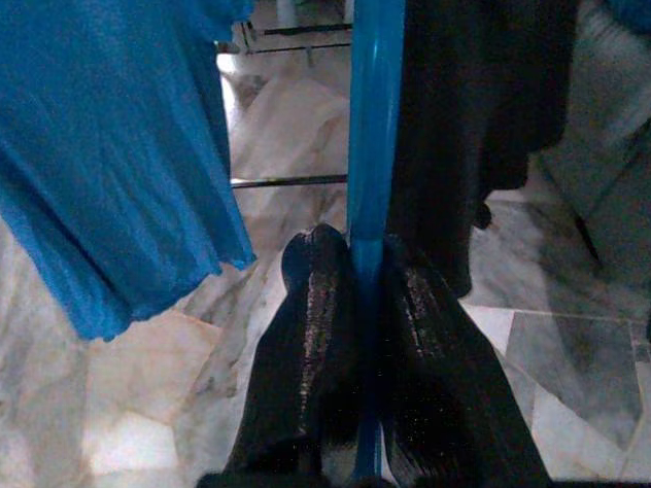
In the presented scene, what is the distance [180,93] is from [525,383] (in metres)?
0.754

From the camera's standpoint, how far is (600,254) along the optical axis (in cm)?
88.1

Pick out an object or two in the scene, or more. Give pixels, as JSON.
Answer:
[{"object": "blue hanger", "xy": [374, 122]}]

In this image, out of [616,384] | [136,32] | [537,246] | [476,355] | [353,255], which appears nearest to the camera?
[476,355]

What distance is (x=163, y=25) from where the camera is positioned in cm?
42.1

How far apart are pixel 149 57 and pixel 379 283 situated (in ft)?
1.461

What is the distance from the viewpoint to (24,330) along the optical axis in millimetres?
905

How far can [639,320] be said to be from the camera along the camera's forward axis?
0.820 m

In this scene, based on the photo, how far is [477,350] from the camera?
0.063m

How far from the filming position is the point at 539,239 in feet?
2.993

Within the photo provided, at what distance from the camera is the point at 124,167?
46.8 cm

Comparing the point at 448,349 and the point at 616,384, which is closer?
the point at 448,349

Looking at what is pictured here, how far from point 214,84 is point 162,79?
7.4 cm

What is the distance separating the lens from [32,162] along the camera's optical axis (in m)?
0.405

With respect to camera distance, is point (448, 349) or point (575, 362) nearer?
point (448, 349)

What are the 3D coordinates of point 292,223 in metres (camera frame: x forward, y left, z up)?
(1.012, 0.082, 0.048)

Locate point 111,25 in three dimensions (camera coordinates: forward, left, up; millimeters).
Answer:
(397, 205, 210)

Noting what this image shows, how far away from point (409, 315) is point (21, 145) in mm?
456
